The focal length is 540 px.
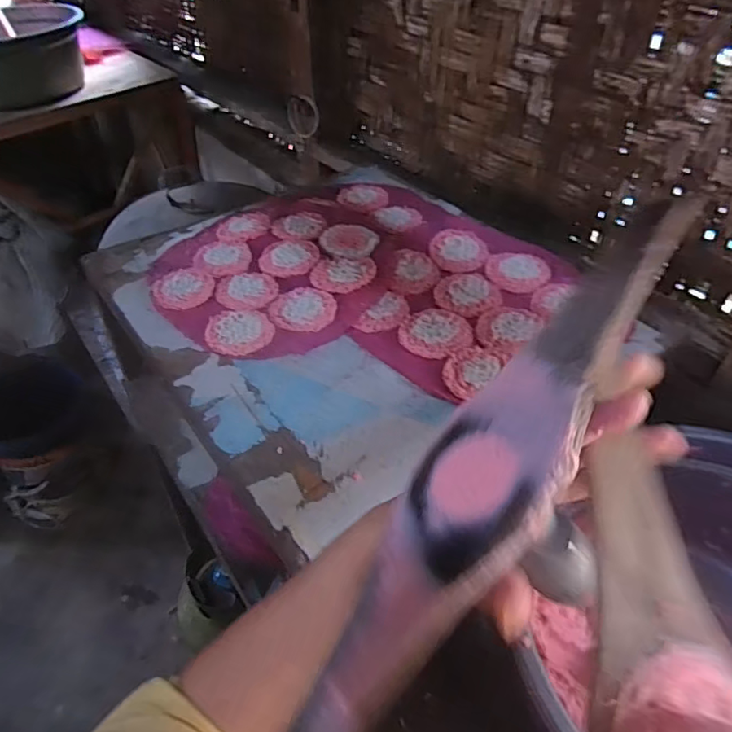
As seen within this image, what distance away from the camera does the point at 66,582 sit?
1.307 meters

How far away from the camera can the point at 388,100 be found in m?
1.168

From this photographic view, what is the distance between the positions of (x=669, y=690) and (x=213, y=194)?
118.2 cm

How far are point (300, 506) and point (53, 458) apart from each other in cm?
125.4

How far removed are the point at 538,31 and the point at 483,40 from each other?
0.359ft

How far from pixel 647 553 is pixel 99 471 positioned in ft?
5.307

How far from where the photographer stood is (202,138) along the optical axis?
169.1cm

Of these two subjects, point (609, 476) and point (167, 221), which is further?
point (167, 221)

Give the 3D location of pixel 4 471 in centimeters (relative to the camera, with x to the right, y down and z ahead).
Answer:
(-100.6, 29.2, 139.5)

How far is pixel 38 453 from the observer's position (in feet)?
4.613

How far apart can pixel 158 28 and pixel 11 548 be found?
175.3cm

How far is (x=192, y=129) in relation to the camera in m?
1.635

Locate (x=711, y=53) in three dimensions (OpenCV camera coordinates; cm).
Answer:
(39.8, -36.6, 69.4)

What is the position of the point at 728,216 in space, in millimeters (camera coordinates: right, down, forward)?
(472, -196, 781)

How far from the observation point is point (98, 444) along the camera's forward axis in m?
1.535

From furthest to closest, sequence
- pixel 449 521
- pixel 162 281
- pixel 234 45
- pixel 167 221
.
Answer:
pixel 234 45
pixel 167 221
pixel 162 281
pixel 449 521

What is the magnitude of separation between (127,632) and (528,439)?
1.390 meters

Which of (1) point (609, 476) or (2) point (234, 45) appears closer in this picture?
(1) point (609, 476)

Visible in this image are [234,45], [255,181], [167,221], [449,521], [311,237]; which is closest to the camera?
[449,521]

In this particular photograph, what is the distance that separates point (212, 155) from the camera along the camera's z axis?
65.26 inches

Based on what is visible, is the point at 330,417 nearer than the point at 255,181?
Yes

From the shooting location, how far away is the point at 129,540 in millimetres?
1323

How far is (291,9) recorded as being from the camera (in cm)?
109.5
